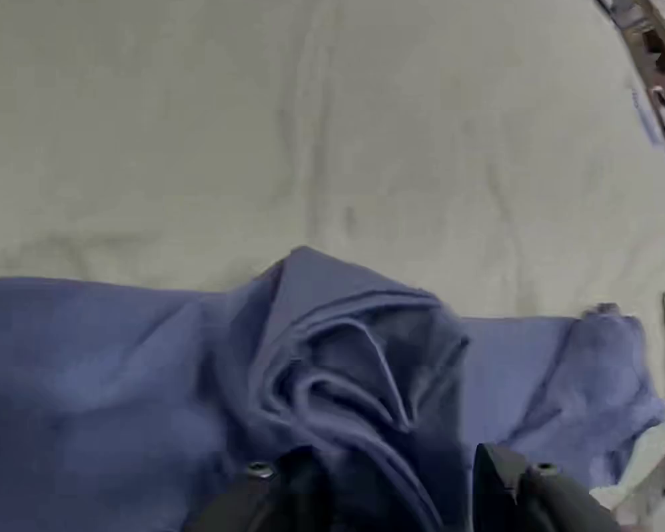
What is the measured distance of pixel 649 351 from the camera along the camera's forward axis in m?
0.345

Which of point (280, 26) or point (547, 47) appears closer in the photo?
point (280, 26)

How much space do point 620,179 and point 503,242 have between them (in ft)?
1.080

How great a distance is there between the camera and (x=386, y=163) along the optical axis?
18.7 centimetres

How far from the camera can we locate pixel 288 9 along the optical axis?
0.180 meters

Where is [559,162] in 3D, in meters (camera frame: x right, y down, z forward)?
(0.200, -0.097, 0.291)

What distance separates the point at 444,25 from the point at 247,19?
169mm

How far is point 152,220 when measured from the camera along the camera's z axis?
13.0cm

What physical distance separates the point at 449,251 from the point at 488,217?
4.6 cm

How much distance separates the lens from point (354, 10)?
0.205 m

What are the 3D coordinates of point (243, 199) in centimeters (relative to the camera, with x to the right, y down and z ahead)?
(-3.6, -2.6, 14.8)

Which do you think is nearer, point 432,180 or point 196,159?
point 196,159

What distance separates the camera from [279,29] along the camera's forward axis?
0.174m

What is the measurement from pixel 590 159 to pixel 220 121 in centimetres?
38.0

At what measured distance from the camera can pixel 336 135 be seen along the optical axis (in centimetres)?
17.6

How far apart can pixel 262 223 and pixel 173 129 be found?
0.054m

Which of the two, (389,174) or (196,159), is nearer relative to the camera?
(196,159)

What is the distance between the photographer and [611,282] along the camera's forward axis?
30.6 centimetres

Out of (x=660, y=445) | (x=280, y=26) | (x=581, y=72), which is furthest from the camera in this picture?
(x=581, y=72)

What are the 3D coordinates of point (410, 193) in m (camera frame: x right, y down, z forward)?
(0.040, -0.038, 0.191)

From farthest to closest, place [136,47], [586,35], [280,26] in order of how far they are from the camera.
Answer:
1. [586,35]
2. [280,26]
3. [136,47]

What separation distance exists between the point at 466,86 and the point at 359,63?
0.312 feet

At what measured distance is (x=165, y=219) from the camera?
0.434 ft
